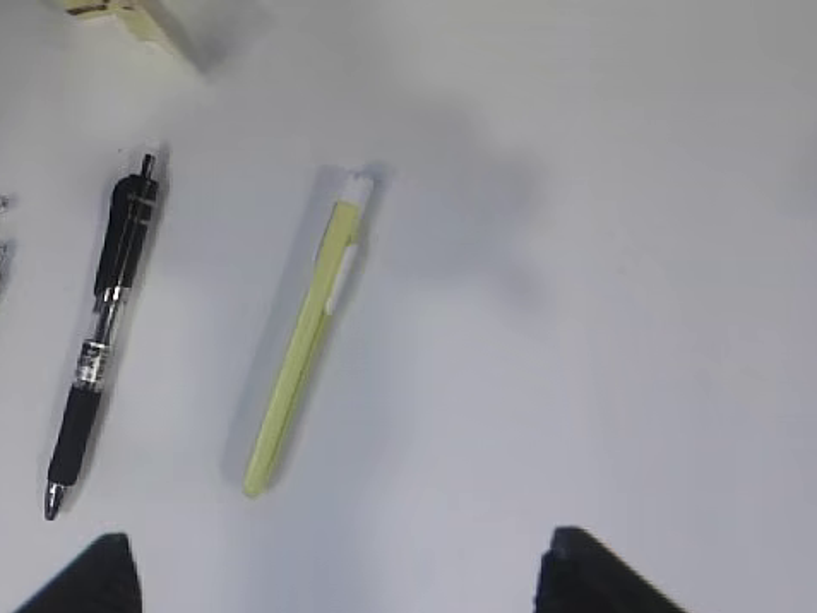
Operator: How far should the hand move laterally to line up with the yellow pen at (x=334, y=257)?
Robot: Right 0.005 metres.
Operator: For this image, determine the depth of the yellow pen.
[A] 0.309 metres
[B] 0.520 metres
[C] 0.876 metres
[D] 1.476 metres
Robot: [A] 0.309 metres
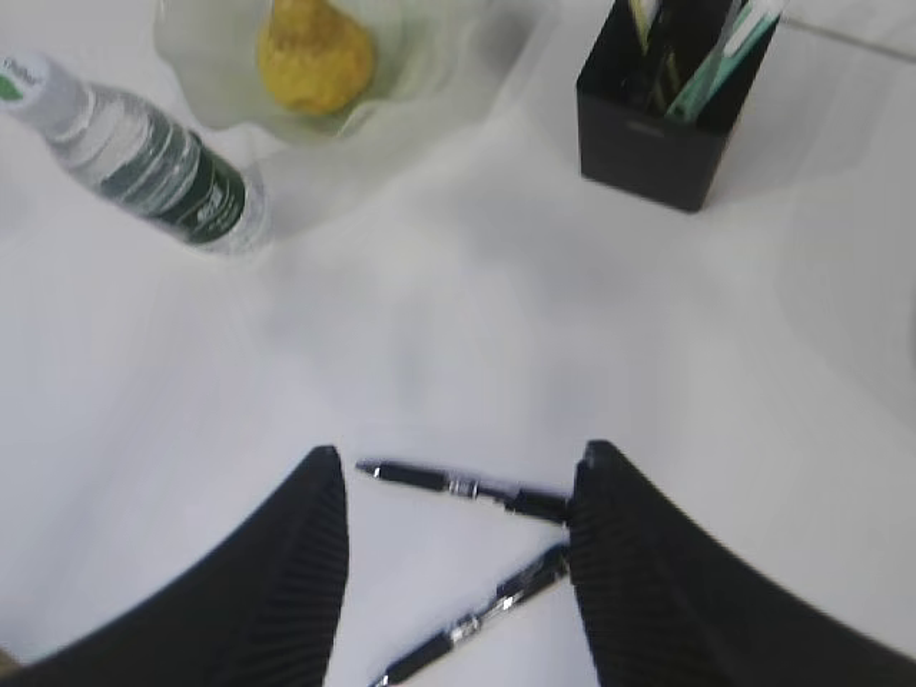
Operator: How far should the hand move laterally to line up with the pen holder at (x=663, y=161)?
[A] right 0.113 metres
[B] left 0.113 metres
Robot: [A] right 0.113 metres
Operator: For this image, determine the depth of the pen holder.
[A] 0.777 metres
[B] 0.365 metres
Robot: [B] 0.365 metres
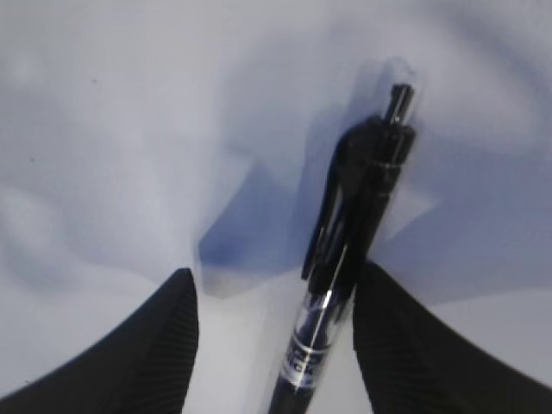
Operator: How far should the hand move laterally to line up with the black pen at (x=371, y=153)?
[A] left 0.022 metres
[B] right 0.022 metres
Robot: [B] right 0.022 metres
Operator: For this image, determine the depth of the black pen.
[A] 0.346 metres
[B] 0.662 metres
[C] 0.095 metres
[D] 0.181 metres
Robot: [C] 0.095 metres
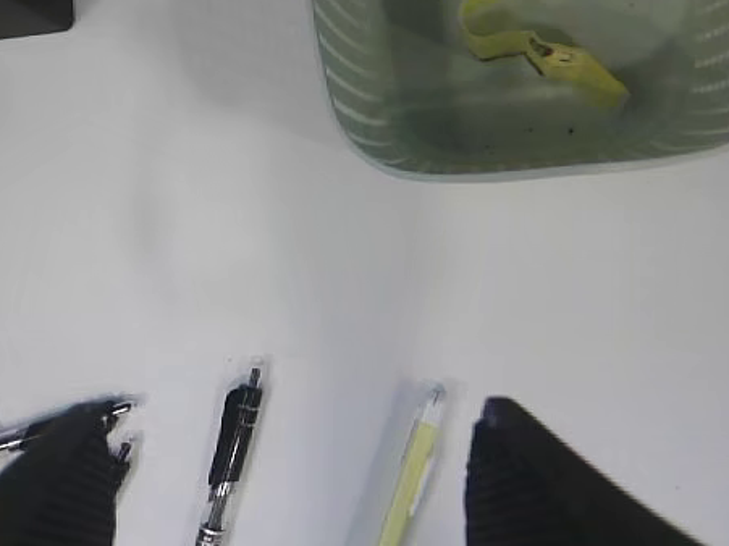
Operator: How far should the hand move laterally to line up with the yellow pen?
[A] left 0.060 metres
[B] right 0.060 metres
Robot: [B] right 0.060 metres
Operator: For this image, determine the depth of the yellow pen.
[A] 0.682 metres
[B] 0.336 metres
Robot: [B] 0.336 metres
